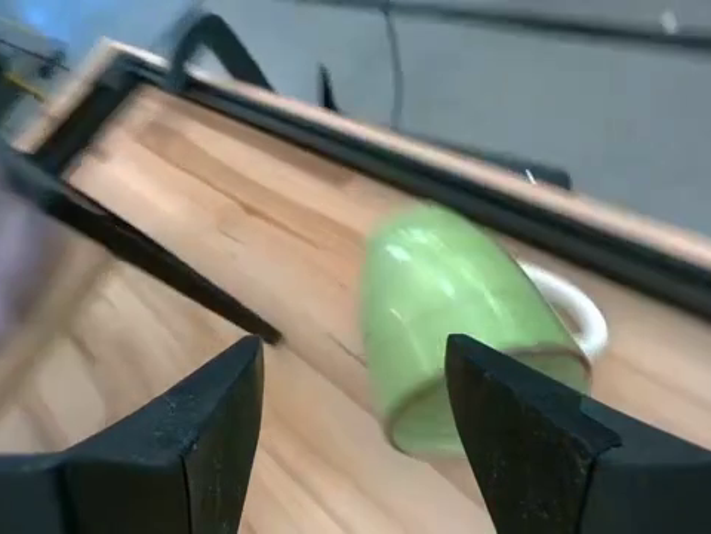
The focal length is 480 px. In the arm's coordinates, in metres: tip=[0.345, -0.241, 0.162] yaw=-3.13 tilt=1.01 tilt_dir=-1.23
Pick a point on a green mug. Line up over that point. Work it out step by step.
Green mug: pixel (445, 284)
Where the gripper would land: (492, 469)
Gap right in the image ≈ 0.006 m, after correcting for the viewing angle (in raw pixels, the point is left of the landing spot)
Gap up in the image ≈ 0.060 m
Image right, in the arm's axes = (cos(yaw), sin(yaw)) = (cos(-3.13), sin(-3.13)) = (-1.000, -0.012)
Image up, in the arm's axes = (-sin(yaw), cos(yaw)) = (0.012, -1.000)
Move = gap right × image right + gap up × image up = 0.006 × (-1.000, -0.012) + 0.060 × (0.012, -1.000) = (-0.005, -0.060) m
Goal = tip + move = (0.345, -0.241) + (-0.005, -0.060) = (0.340, -0.301) m
Length of the move = √((-0.005)² + (-0.060)²) = 0.060 m
Lined up to begin with (within 0.02 m)? 0.060 ≥ 0.02, so no
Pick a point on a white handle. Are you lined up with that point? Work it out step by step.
White handle: pixel (563, 295)
Where the gripper would land: (492, 469)
Gap right in the image ≈ 0.052 m
Gap up in the image ≈ 0.077 m
Image right, in the arm's axes = (cos(yaw), sin(yaw)) = (cos(-3.13), sin(-3.13)) = (-1.000, -0.012)
Image up, in the arm's axes = (-sin(yaw), cos(yaw)) = (0.012, -1.000)
Move = gap right × image right + gap up × image up = 0.052 × (-1.000, -0.012) + 0.077 × (0.012, -1.000) = (-0.051, -0.078) m
Goal = tip + move = (0.345, -0.241) + (-0.051, -0.078) = (0.294, -0.319) m
Length of the move = √((-0.051)² + (-0.078)²) = 0.093 m
Lined up (within 0.02 m)? 0.093 ≥ 0.02, so no
